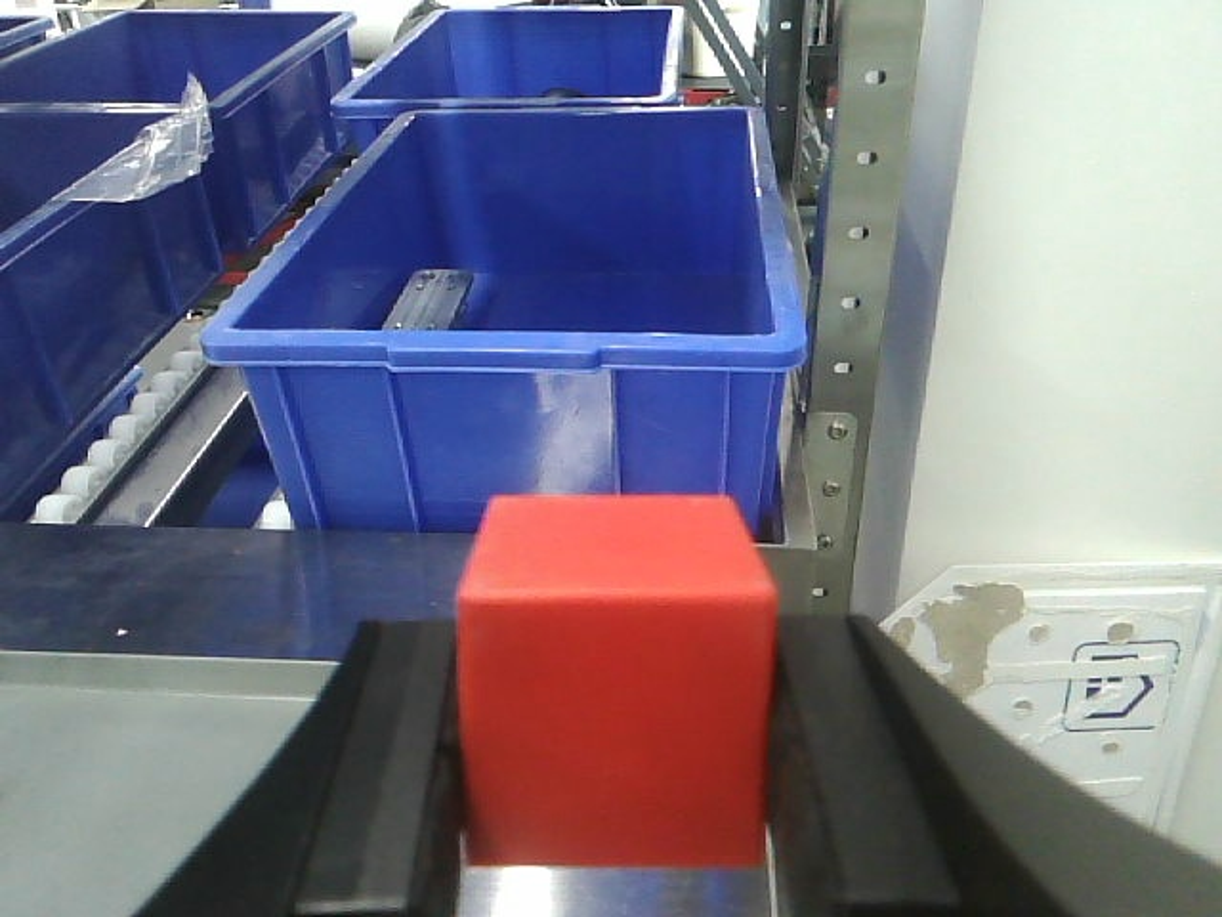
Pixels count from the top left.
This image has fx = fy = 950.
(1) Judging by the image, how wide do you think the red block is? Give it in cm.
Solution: 3.2 cm wide.
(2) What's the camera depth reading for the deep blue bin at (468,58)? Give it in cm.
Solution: Maybe 128.9 cm.
